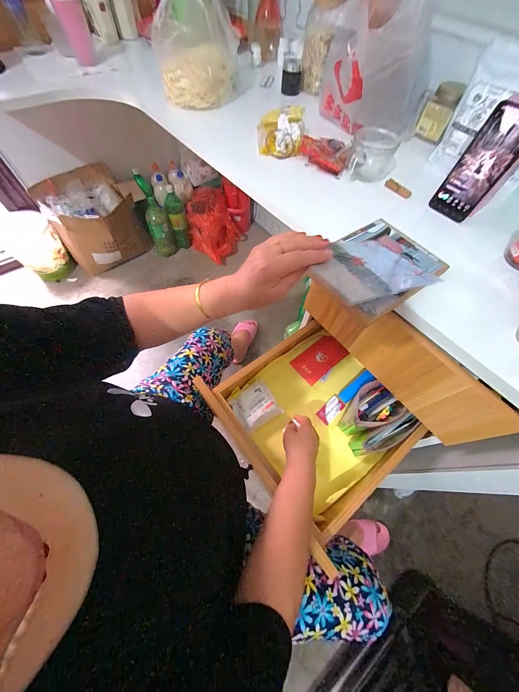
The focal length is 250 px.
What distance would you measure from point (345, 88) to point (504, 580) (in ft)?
4.991

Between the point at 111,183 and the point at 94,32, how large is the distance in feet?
1.717

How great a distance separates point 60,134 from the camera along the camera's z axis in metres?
1.014

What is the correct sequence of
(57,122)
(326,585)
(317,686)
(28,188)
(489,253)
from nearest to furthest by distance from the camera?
(326,585)
(489,253)
(317,686)
(57,122)
(28,188)

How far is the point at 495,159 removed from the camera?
429 mm

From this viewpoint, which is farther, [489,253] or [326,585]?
[489,253]

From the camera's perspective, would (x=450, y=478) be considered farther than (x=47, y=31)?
No

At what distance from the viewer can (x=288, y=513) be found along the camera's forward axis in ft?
1.200

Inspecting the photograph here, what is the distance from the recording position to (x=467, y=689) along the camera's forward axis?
2.014 feet

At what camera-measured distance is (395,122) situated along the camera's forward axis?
24.38 inches

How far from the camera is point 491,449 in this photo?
423 mm

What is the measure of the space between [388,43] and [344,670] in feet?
4.922

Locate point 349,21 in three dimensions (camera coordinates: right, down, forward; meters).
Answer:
(0.193, -0.694, 0.535)

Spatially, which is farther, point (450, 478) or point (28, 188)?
point (28, 188)

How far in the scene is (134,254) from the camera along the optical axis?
4.303 feet

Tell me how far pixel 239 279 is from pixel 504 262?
0.497 m

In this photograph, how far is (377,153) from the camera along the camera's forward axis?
530mm

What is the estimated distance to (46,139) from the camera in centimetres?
101.0

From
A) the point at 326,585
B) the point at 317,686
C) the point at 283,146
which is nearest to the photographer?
the point at 326,585

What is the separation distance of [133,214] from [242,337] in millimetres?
788

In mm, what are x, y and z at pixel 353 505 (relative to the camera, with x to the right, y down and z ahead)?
(171, 292, 456)

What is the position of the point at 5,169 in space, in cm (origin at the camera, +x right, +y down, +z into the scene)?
(-103.2, -71.9, 101.4)

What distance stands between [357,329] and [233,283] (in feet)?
0.913
